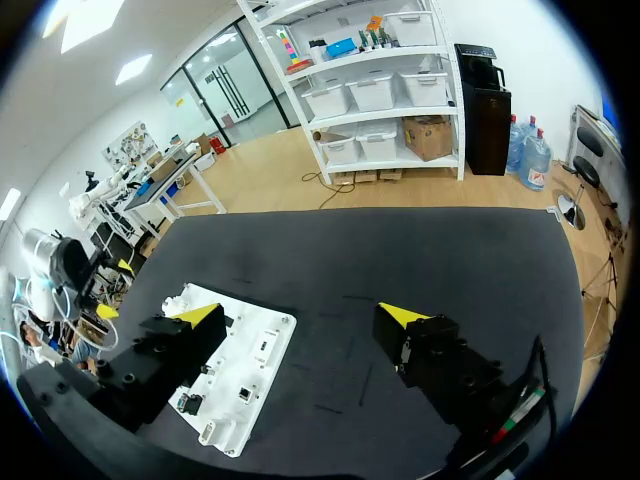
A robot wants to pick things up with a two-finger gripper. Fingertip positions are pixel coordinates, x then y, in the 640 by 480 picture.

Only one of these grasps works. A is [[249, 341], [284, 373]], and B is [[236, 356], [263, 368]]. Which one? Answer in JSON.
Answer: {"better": "A", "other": "finger_hits_object"}

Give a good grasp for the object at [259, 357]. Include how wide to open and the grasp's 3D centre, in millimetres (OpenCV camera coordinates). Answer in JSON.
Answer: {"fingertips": [[252, 367], [292, 329]], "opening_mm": 82, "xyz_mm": [-51, 160, 259]}

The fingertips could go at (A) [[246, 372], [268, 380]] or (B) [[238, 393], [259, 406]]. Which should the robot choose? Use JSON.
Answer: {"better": "B", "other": "misses"}

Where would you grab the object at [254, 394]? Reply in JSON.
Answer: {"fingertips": [[243, 405], [257, 384]]}

